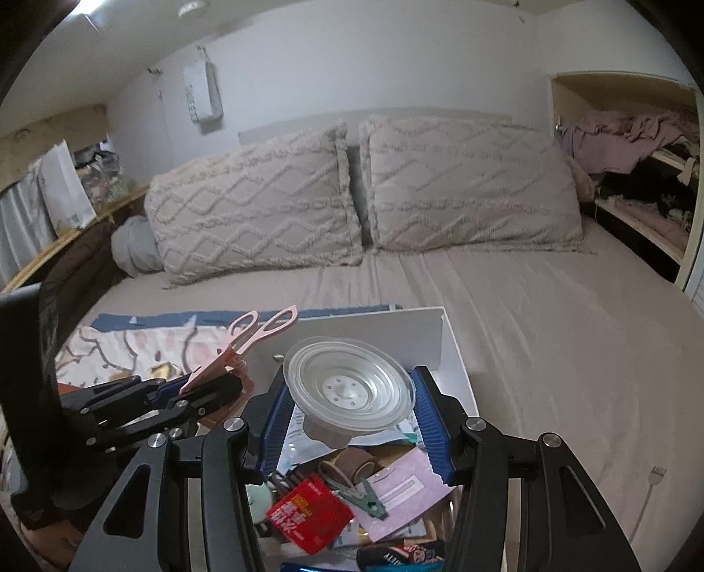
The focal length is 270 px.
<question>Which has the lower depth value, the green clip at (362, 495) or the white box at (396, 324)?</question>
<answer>It looks like the green clip is nearer.</answer>
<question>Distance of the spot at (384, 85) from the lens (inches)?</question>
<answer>Estimated at 31.6 in.</answer>
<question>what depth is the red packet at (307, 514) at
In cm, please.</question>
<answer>The red packet at (307, 514) sits about 18.9 cm away.</answer>
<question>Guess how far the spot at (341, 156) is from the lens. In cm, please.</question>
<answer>Estimated at 64.4 cm.</answer>
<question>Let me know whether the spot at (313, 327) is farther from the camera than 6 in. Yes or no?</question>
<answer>Yes</answer>
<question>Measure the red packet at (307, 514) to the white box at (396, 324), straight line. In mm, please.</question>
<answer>Estimated: 233 mm.</answer>
